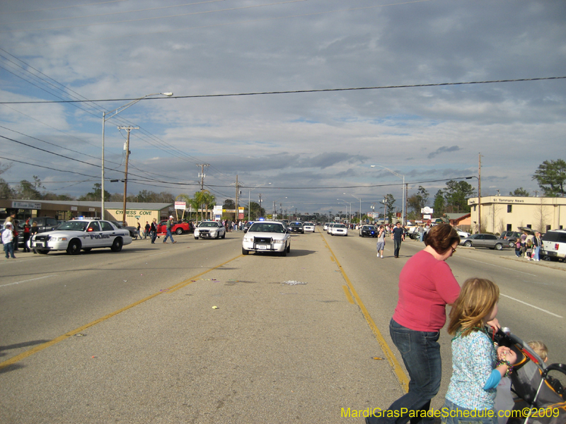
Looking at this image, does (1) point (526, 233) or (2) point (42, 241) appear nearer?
(2) point (42, 241)

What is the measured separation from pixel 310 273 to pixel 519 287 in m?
6.42

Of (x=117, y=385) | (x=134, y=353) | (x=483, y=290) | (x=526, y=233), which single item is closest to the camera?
(x=483, y=290)

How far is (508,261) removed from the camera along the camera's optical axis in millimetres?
24672

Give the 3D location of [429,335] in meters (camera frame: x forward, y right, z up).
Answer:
(3.44, 1.17, -0.98)

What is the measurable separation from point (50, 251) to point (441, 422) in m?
20.9

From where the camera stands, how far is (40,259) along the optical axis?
17.8 metres

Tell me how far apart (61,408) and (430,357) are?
3.32 m

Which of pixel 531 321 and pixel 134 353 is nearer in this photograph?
pixel 134 353

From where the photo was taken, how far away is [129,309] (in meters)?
8.08

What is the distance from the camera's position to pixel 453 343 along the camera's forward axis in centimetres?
324

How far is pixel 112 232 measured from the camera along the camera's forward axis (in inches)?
867

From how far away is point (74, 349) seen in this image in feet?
18.6

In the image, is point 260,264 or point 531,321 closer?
point 531,321

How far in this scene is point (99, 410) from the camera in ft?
12.9

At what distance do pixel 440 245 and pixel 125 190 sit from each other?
43.5 metres

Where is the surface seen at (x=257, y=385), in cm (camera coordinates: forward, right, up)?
(464, -27, -186)

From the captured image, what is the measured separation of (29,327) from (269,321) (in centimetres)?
379

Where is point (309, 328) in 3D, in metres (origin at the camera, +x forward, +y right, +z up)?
(7.11, 0.44, -1.91)

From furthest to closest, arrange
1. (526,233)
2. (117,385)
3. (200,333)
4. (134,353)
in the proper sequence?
(526,233), (200,333), (134,353), (117,385)

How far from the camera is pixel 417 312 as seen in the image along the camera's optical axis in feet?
11.4

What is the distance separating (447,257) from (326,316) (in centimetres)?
449

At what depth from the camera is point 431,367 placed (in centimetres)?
345
